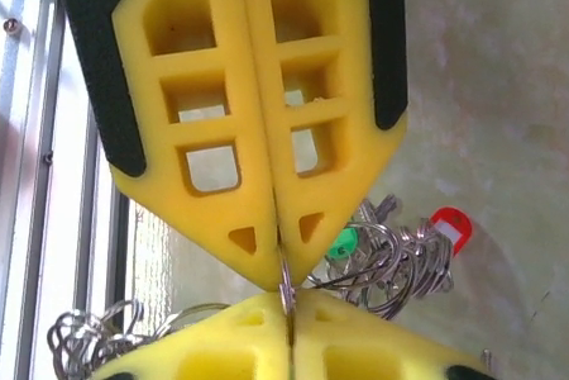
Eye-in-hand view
After going 3.1 inches forward, am I still short of the green tag seen at 343,251?
yes
How far forward is the red tag seen at 449,219, measured from the fingertips along where the gripper points, in inches? Roughly is fine. Just the number.
6
Which direction, left or right, aligns the end effector with the green tag seen at 343,251?
right
Work out how far left or right the red tag seen at 449,219 is from the claw. [inches] Roughly is fine. Just the number. Positive means right.
+4
